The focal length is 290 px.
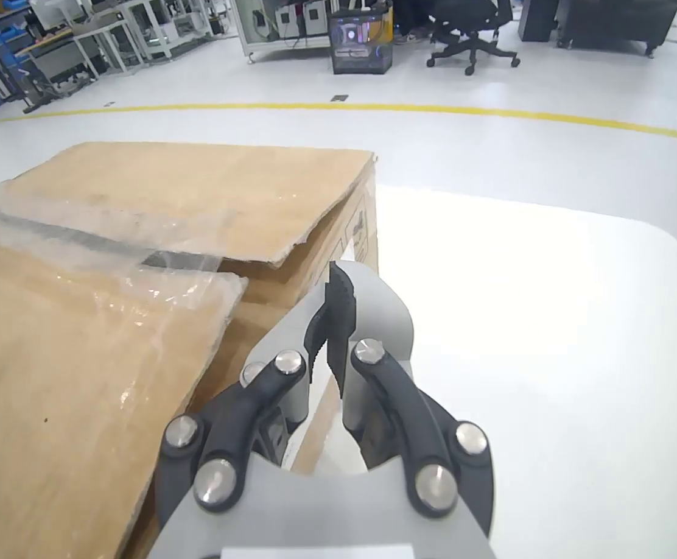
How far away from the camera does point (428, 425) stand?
0.067 m

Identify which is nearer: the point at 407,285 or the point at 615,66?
the point at 407,285

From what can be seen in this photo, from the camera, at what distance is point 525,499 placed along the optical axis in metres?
0.192

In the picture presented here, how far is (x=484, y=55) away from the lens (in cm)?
230.3

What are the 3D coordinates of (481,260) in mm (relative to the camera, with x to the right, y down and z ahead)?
(157, -21, 324)

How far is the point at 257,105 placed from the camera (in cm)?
232.0

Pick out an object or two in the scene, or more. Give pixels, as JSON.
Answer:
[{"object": "box", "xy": [77, 340]}]

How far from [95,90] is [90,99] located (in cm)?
37.7

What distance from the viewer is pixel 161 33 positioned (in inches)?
142.25

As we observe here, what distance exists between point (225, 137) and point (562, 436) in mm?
2360

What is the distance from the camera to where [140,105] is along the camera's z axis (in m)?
2.801

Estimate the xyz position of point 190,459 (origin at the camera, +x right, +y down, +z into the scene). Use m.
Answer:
(-0.033, 0.040, 0.062)

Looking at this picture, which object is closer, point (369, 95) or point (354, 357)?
point (354, 357)

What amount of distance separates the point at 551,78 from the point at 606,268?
244.7 cm

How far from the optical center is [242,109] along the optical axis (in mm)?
2306

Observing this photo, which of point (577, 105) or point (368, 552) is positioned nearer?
point (368, 552)

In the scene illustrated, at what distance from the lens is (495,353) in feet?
0.848

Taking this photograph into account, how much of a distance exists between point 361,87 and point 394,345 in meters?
2.598
